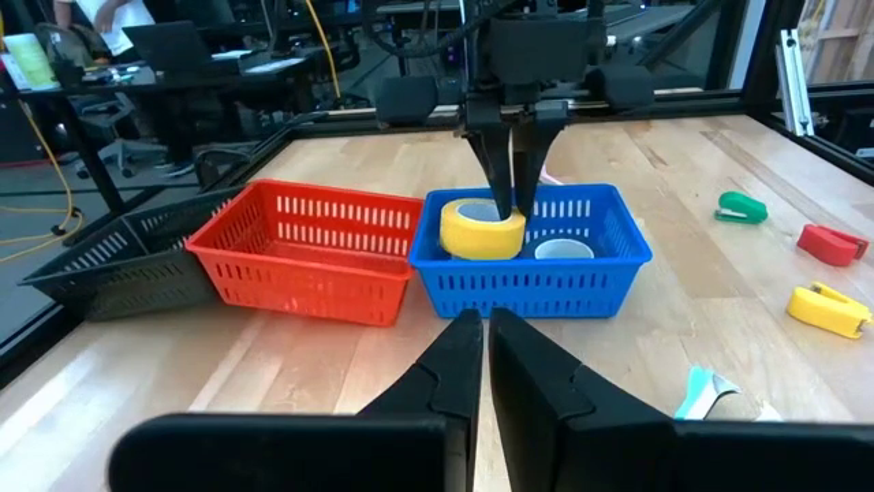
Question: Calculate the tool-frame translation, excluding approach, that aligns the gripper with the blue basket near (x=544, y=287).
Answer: Right 5.7 cm, down 6.7 cm

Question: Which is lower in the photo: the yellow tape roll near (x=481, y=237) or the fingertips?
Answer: The fingertips

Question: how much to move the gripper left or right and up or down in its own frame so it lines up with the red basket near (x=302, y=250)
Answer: Left 13.7 cm, down 8.2 cm

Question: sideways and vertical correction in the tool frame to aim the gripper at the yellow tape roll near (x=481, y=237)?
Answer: Right 1.8 cm, down 4.4 cm

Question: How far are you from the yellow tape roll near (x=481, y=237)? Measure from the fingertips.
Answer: ~21.3 cm

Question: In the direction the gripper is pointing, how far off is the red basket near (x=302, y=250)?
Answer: ~28.0 cm

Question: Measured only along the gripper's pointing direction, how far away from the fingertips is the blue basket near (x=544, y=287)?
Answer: ~17.0 cm

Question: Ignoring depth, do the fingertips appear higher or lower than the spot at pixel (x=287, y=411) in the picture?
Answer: Higher

